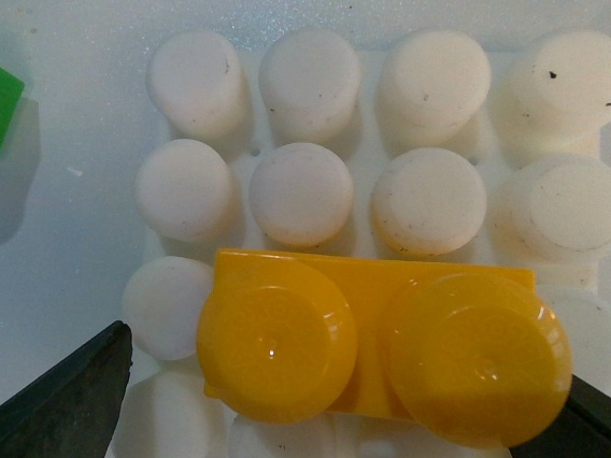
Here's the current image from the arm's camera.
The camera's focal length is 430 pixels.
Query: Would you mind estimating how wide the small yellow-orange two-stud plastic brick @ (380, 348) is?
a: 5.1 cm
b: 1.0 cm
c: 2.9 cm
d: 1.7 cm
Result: c
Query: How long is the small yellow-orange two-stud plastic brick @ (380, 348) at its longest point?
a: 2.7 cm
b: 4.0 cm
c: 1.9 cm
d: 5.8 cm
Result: d
